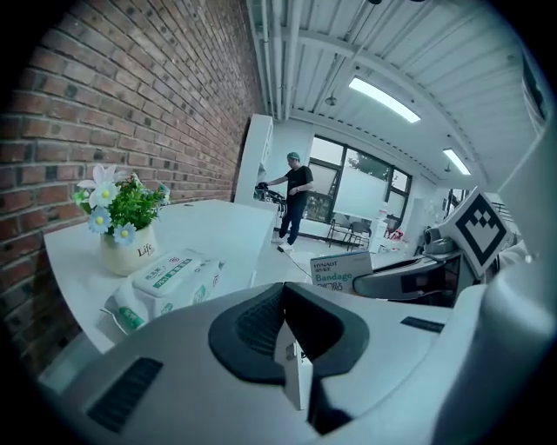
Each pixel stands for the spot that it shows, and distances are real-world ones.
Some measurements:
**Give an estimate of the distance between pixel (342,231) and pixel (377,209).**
roughly 1.5 m

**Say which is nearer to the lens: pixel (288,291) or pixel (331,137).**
pixel (288,291)

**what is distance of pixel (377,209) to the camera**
roughly 3.3 m

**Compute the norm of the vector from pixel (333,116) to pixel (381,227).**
roughly 2.9 m

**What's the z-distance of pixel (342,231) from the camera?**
roughly 3.0 m

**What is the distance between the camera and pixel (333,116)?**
roughly 2.4 m

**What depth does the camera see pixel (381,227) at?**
roughly 2.8 m

